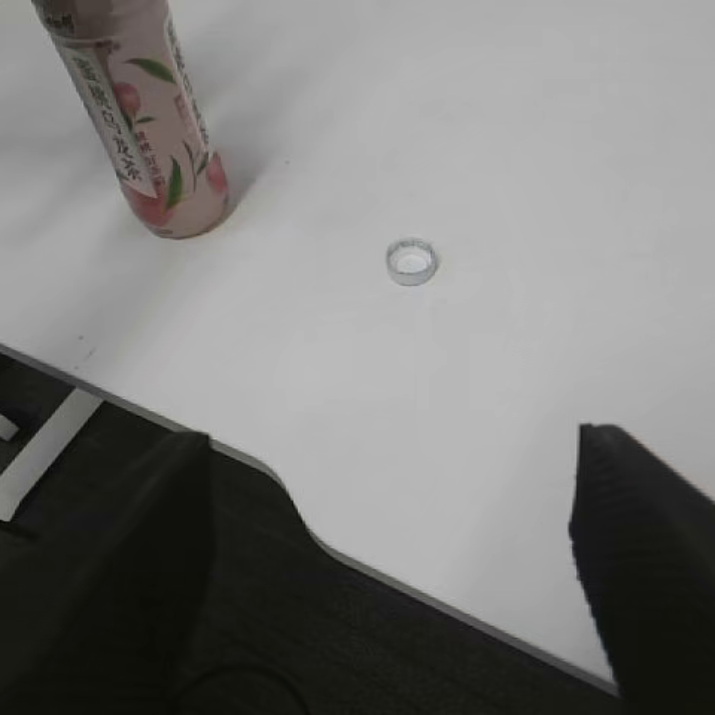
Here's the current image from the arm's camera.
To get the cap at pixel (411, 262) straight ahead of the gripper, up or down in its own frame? down
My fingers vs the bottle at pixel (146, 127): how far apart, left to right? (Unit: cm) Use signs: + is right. -12.6
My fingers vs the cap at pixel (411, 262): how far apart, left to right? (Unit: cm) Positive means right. 1.5
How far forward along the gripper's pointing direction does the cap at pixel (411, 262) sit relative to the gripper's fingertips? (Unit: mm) 319
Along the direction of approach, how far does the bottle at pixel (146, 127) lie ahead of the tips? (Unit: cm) 30.2
